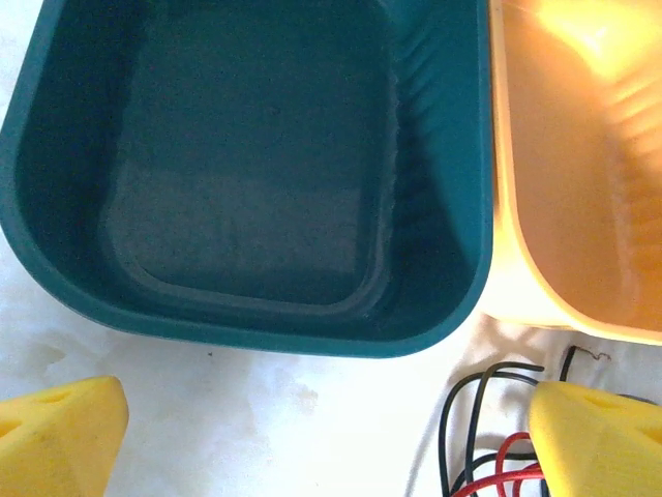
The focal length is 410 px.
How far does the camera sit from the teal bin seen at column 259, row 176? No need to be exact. 20 cm.
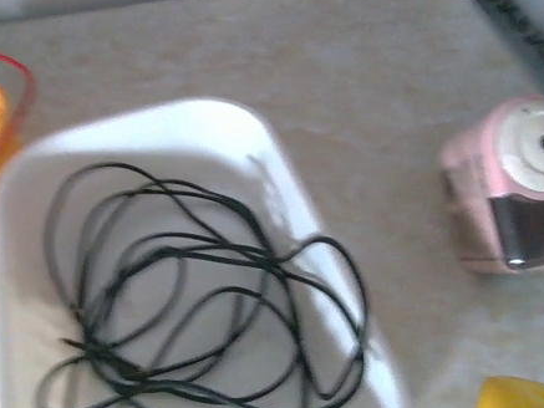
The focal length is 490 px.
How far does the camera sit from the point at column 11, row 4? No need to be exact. 49 cm.
